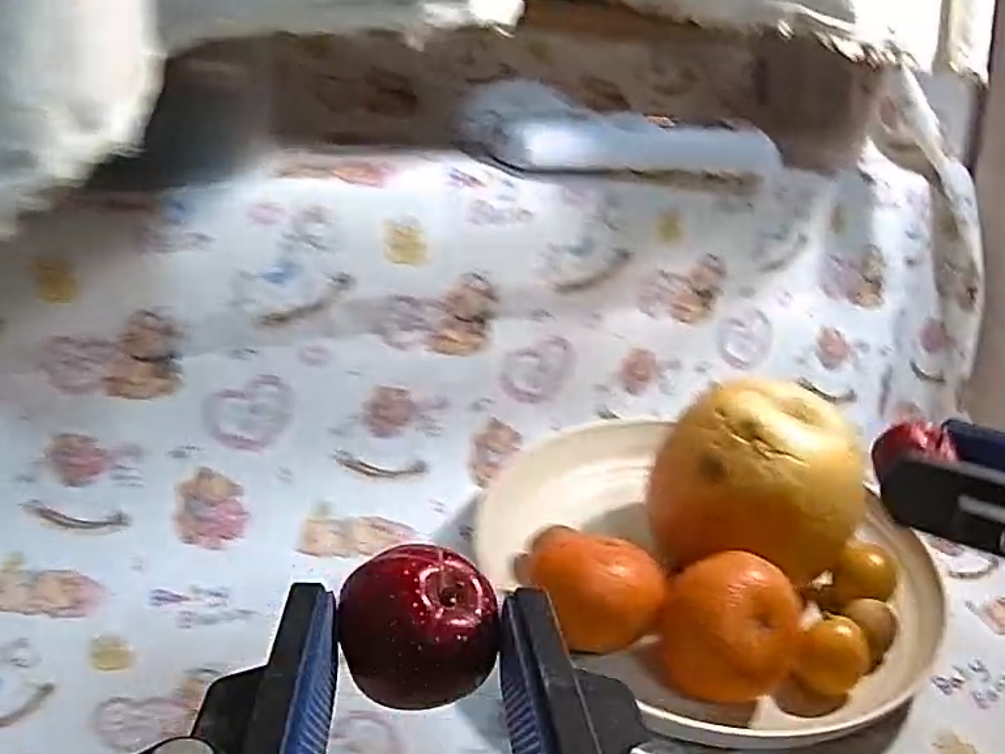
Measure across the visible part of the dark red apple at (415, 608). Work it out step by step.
Physical size ≈ 2.7 cm
Endpoints: (408, 543), (428, 708)
Size in pixels = sqrt((428 - 408)^2 + (708 - 543)^2) = 166 px
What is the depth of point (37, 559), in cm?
29.6
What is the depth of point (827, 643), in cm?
24.1
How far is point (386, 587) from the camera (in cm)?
12.2
